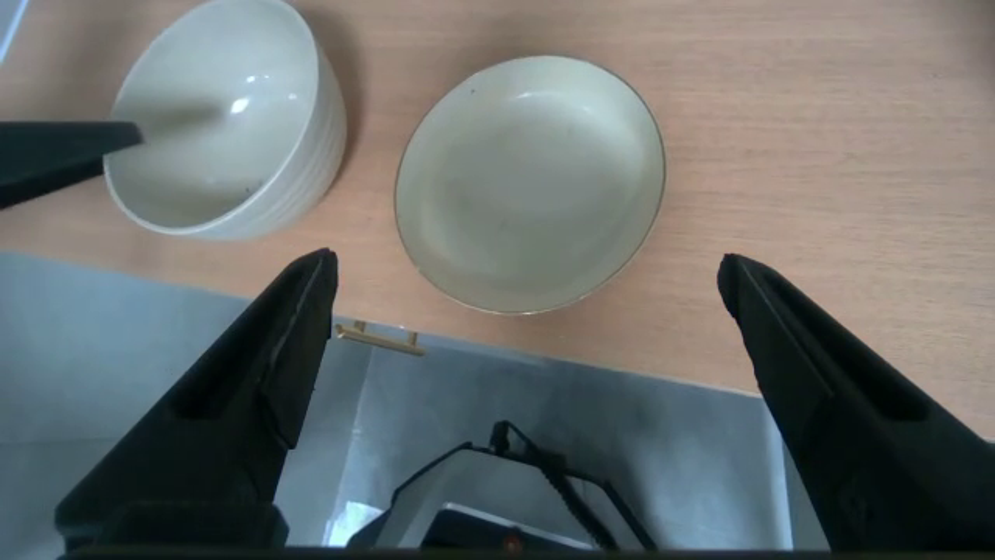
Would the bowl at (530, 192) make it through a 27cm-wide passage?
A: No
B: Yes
B
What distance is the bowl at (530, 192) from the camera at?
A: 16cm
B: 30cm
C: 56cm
B
